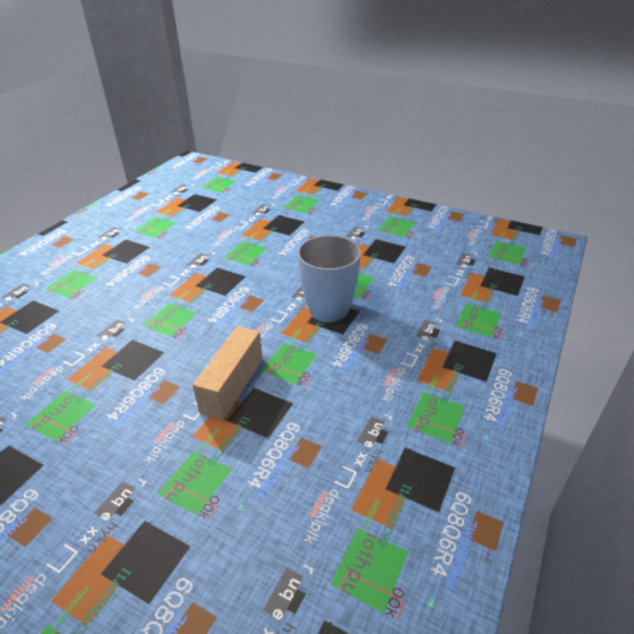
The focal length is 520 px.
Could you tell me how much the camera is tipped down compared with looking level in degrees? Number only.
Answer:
39
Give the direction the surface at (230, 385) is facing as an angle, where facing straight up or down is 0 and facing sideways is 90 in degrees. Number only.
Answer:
89
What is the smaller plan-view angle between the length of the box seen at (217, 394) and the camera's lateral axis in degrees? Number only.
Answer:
70
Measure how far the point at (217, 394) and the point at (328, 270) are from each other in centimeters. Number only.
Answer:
23.5
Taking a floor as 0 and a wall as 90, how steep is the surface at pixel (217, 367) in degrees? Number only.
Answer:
0
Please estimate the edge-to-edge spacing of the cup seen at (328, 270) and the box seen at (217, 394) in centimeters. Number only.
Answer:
10.6
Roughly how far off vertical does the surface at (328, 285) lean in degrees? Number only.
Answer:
4
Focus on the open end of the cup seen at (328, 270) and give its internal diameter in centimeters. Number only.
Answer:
8.9
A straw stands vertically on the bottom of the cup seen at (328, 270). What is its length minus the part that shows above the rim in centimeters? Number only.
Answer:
10.8
